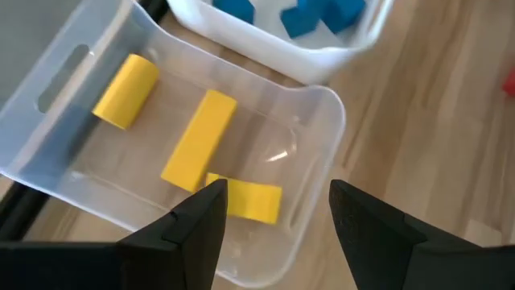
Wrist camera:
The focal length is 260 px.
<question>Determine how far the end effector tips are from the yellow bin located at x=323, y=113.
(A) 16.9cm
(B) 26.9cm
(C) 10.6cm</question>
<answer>(A)</answer>
